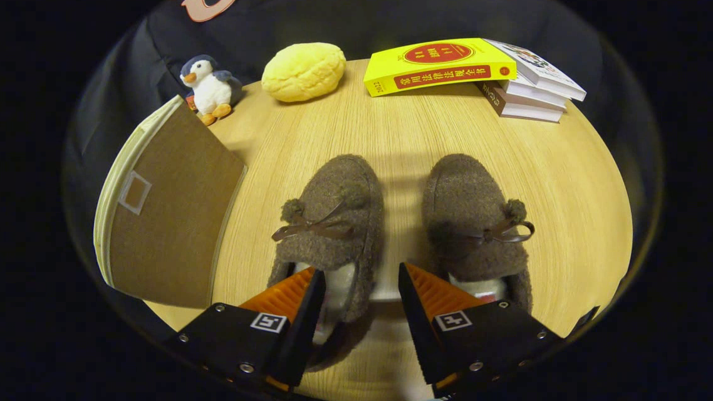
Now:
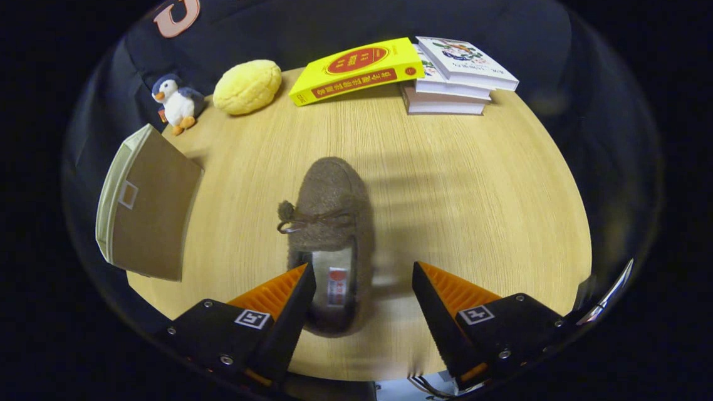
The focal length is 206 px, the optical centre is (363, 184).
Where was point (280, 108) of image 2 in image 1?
[347, 97]
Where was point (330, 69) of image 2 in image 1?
[409, 58]
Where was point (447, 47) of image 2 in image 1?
[517, 52]
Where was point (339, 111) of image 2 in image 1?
[426, 106]
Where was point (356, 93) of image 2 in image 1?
[443, 87]
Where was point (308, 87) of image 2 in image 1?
[389, 74]
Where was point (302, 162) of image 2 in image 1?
[399, 159]
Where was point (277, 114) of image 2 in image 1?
[346, 104]
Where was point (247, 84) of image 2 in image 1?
[311, 64]
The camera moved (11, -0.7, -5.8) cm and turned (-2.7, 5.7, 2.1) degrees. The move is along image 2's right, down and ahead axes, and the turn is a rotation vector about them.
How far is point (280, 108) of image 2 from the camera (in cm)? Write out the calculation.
Match in image 1: (347, 97)
Lens distortion: too large to triangulate
Depth by eye ≈ 38.6 cm
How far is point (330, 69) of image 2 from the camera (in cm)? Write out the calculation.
Match in image 1: (409, 58)
Lens distortion: too large to triangulate
Depth by eye ≈ 34.3 cm
